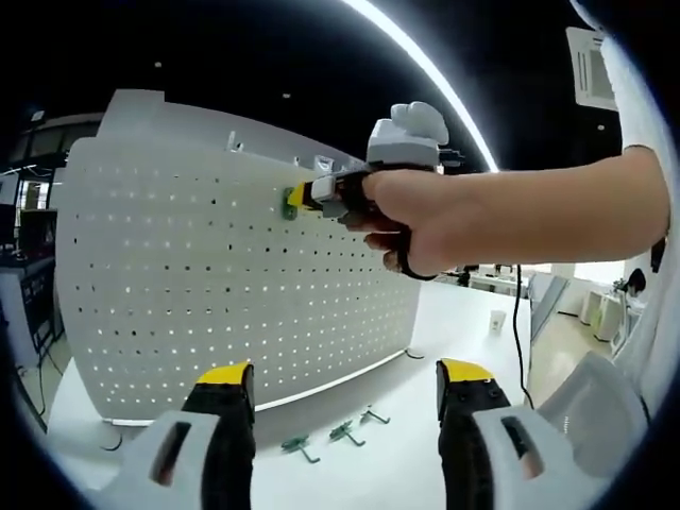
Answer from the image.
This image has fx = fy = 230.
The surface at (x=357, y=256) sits fifteen inches from the camera.
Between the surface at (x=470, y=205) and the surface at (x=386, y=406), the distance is fifteen inches.
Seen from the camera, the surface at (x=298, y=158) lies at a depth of ninety-two inches.
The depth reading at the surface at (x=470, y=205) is four inches.
